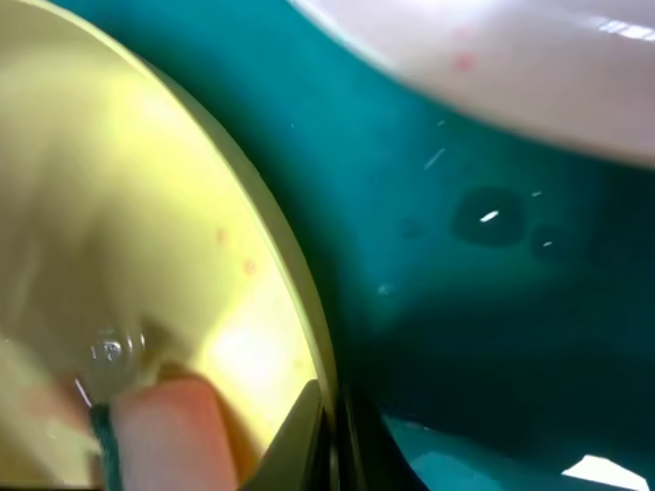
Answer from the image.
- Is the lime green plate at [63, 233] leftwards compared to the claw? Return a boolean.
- true
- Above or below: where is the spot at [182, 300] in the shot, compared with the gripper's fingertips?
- The spot at [182, 300] appears above the gripper's fingertips in the shot.
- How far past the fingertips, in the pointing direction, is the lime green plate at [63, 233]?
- The axial distance from the jaws to the lime green plate at [63, 233] is 5.9 cm.
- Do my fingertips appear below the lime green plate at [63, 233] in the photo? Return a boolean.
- True.
